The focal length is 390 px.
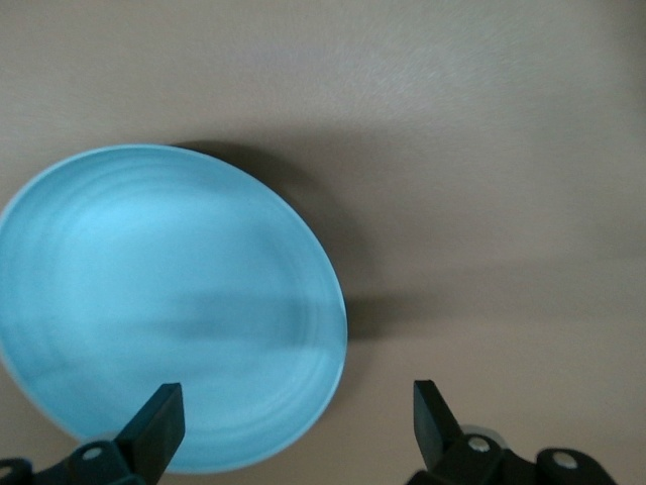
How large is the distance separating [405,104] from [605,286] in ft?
0.51

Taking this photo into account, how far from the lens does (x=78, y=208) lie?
21.2cm

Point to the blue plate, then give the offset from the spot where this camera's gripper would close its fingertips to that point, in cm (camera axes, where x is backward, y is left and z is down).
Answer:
[172, 302], offset (-6.9, 8.1, -2.5)

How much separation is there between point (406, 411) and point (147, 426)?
0.593 feet

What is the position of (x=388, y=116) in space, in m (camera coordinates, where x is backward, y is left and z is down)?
(-0.202, -0.032, -0.066)

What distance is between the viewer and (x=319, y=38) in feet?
0.63

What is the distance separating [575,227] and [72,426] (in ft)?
1.05

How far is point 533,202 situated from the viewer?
8.30 inches

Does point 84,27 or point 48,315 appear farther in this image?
point 48,315

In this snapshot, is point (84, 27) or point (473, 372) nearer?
point (84, 27)

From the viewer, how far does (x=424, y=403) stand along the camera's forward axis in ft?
0.43

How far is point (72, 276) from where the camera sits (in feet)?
0.74

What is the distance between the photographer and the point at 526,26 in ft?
0.61

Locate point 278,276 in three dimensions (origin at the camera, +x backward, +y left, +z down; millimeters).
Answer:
(-225, 27, 19)

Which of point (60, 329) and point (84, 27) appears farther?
point (60, 329)

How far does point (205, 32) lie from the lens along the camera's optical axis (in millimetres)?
193

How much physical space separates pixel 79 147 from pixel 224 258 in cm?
10.0

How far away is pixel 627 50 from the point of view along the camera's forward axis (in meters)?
0.19
